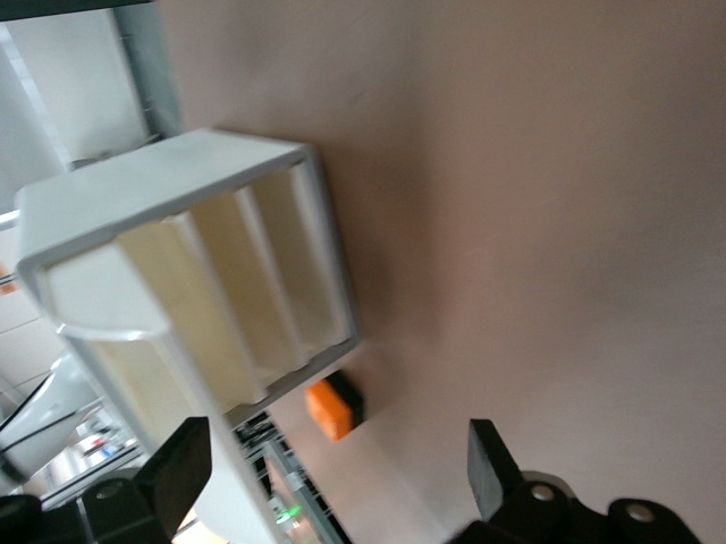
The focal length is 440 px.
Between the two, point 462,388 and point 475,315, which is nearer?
point 475,315

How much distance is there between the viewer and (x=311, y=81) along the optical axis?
0.432 m

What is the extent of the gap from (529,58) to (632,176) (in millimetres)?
87

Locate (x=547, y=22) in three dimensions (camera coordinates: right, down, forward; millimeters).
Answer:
(95, -134, 229)

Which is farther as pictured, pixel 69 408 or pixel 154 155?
pixel 69 408

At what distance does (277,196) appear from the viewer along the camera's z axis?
1.571ft

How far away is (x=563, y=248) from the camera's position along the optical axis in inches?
11.09

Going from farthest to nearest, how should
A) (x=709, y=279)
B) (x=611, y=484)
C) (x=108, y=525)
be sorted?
(x=611, y=484) → (x=709, y=279) → (x=108, y=525)

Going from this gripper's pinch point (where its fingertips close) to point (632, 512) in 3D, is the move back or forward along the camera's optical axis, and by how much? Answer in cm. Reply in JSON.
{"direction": "back", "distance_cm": 6.8}

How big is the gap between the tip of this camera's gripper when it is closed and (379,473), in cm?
71.2

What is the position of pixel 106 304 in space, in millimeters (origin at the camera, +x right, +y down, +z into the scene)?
(-177, 19, 297)

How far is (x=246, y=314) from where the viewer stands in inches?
19.61

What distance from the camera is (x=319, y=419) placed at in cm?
73.5

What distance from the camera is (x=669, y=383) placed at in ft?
0.856

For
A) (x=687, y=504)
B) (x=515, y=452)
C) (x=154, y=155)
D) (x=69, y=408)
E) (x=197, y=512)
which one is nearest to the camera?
(x=687, y=504)

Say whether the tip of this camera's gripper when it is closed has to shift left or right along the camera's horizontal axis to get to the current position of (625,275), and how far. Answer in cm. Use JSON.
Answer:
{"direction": "right", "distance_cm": 16.2}

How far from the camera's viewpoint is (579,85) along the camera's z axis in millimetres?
230

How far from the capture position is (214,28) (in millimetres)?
556

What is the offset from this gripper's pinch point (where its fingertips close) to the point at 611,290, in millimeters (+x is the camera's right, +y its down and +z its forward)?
(160, -54, 102)

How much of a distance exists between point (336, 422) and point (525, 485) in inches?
24.05

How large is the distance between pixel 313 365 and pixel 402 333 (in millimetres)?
140

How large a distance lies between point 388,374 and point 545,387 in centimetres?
26.4

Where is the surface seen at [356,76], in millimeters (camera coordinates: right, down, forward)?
(-8, -171, 374)

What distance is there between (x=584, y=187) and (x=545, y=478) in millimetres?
192

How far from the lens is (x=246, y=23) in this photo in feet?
1.586

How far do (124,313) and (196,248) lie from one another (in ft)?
0.481

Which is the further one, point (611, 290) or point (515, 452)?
point (515, 452)
